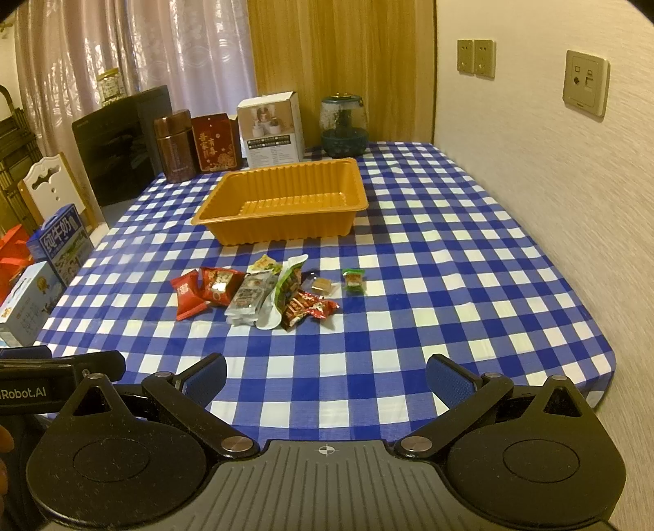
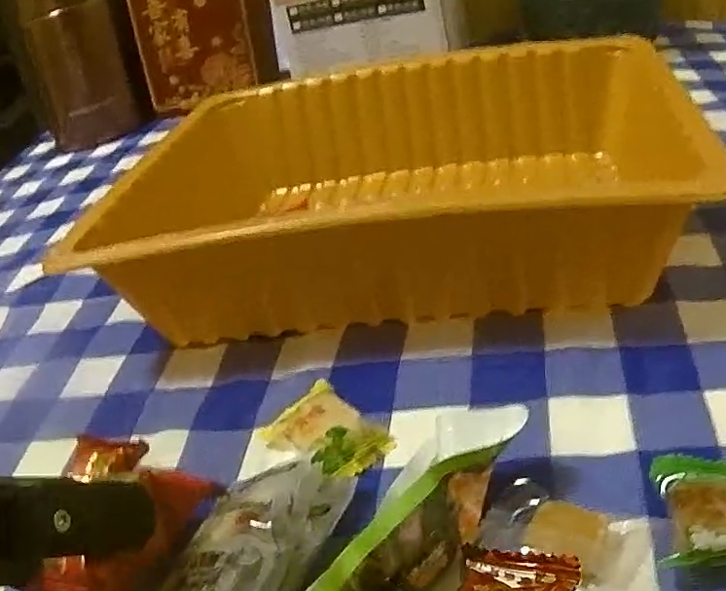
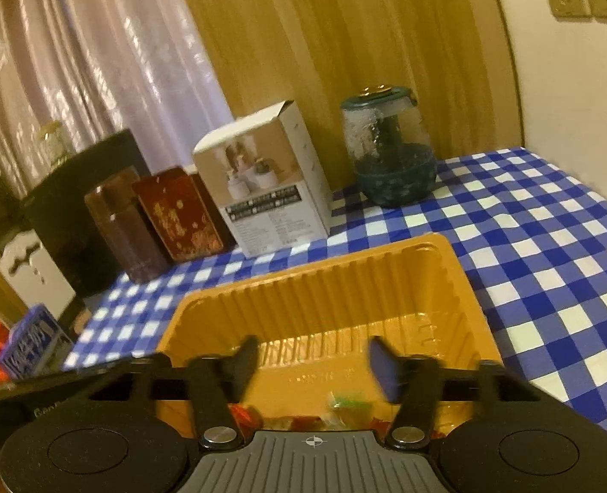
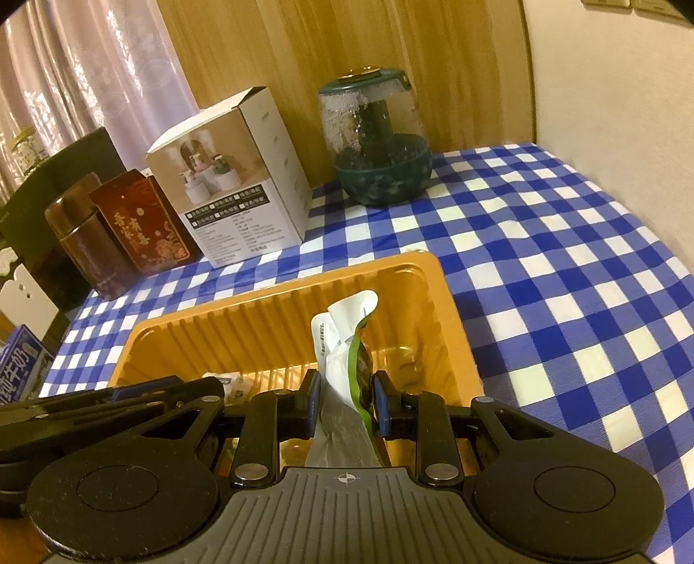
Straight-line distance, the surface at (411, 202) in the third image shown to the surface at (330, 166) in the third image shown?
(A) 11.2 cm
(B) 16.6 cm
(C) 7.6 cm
B
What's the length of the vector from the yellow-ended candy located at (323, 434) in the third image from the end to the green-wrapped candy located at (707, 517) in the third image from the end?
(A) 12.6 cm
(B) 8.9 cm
A
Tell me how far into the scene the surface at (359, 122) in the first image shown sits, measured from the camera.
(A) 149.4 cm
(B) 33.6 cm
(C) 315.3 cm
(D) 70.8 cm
D
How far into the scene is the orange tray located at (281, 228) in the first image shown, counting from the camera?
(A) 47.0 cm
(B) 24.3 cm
A
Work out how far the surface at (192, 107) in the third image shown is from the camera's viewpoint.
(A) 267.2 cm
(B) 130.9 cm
B
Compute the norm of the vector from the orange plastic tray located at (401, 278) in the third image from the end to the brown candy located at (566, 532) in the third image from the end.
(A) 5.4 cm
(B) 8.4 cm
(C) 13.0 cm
C
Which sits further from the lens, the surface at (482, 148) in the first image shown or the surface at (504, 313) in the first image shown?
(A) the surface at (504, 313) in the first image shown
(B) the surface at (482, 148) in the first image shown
B
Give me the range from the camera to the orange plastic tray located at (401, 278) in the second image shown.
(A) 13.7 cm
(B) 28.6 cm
B
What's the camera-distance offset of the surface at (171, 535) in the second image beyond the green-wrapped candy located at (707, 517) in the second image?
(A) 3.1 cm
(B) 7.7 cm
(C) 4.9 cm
A
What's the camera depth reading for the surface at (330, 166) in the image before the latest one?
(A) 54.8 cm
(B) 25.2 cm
A
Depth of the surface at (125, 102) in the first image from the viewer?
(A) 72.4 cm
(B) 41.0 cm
A
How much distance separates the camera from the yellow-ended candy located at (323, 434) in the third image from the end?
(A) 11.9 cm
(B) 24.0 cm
B
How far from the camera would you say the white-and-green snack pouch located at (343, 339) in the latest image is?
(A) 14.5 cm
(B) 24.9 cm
A
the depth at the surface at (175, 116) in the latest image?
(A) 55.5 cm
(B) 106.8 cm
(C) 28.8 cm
B
